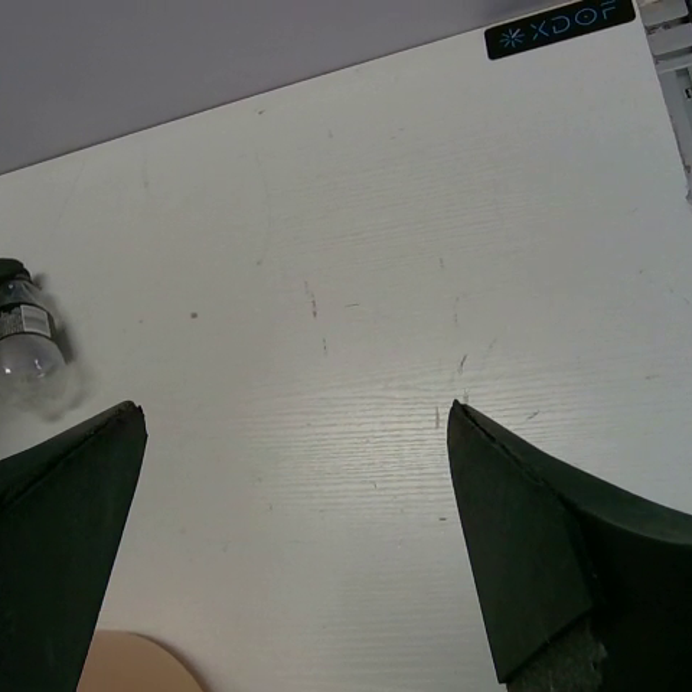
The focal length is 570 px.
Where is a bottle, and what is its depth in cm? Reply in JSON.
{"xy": [25, 366], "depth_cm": 48.5}
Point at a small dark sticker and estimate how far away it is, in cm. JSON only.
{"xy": [573, 25], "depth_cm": 44.7}
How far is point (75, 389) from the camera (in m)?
0.518
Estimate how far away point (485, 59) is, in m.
0.466
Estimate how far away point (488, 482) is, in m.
0.119
